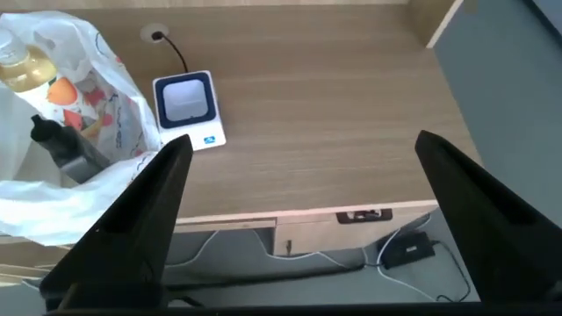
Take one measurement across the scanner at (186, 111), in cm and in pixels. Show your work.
Physical span ≈ 9.4 cm
Endpoints: (158, 118), (217, 105)
Apparent span = √((217 − 158)² + (118 − 105)²) = 60 px
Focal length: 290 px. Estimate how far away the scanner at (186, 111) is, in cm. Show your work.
Depth = focal length × physical span ÷ apparent span = 290 × 9.4 ÷ 60 = 45.4 cm
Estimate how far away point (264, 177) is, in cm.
47.4
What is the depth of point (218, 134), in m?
0.467
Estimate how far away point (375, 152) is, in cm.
49.8
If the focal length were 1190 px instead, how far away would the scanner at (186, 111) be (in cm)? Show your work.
Depth = focal length × physical span ÷ apparent span = 1190 × 9.4 ÷ 60 = 186.4 cm
